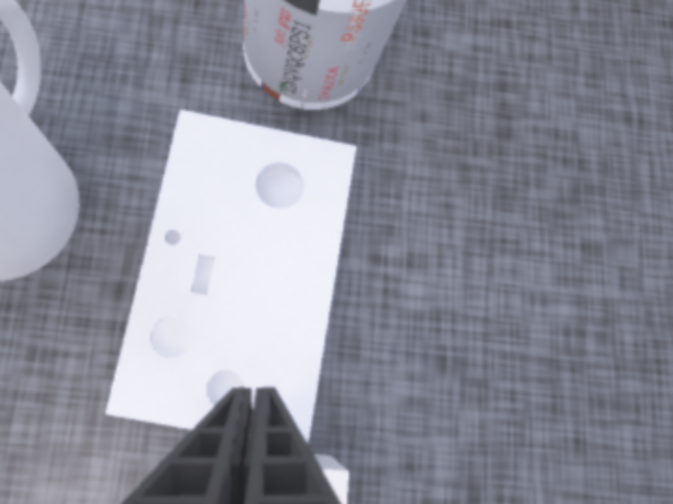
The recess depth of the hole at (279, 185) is 0.8 cm.
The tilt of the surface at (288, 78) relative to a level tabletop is 90 degrees.
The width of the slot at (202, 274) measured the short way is 0.8 cm.
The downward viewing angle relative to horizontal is 74 degrees.
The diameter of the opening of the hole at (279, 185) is 2.4 cm.
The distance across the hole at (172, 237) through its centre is 0.8 cm.
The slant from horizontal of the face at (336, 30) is 90 degrees.
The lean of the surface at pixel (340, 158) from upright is 90 degrees.
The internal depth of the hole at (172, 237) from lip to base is 0.4 cm.
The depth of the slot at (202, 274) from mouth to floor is 0.4 cm.
